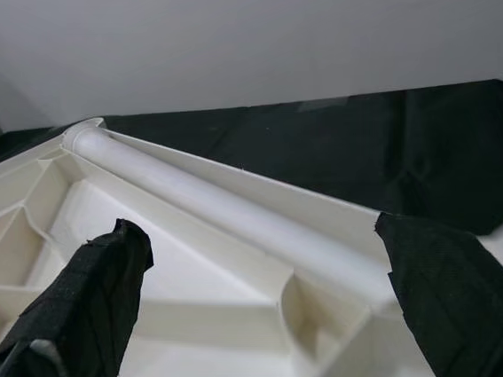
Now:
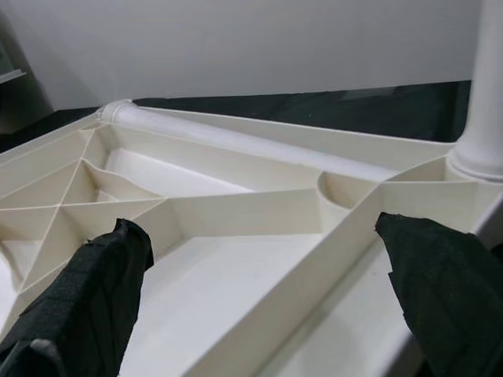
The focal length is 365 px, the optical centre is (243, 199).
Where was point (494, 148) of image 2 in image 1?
out of view
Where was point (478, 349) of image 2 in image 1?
on the gripper
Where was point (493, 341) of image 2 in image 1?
on the gripper
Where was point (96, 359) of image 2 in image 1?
on the gripper
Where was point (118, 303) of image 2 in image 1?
on the gripper
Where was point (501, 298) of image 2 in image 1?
on the gripper
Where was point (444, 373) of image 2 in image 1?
on the gripper
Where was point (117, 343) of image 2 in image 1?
on the gripper
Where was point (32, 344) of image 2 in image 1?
on the gripper
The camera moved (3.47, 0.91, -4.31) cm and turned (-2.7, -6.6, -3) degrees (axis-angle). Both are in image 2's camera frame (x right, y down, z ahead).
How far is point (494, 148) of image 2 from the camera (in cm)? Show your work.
Same point in image 1: out of view, so can't triangulate
Depth ≈ 18.7 cm
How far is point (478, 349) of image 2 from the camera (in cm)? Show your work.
Same point in image 1: it moves with the camera, so can't triangulate
Depth ≈ 6.4 cm
